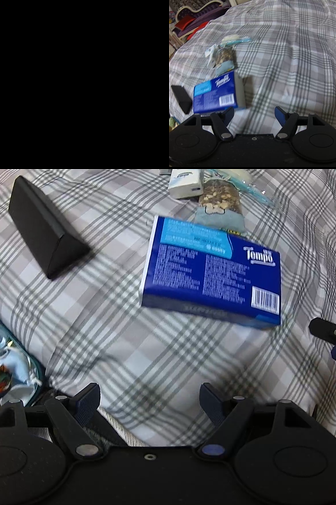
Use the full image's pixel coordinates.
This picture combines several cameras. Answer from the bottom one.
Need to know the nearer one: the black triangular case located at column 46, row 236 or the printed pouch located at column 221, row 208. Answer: black triangular case
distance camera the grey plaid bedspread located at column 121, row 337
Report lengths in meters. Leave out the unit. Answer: 0.239
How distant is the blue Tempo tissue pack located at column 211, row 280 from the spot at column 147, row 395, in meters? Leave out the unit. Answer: 0.144
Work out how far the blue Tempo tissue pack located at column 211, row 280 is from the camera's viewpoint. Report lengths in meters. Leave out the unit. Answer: 0.200
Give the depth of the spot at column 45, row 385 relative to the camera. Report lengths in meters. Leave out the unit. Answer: 0.262
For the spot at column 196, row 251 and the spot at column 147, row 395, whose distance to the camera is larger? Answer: spot at column 147, row 395
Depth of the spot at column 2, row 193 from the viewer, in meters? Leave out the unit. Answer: 0.227
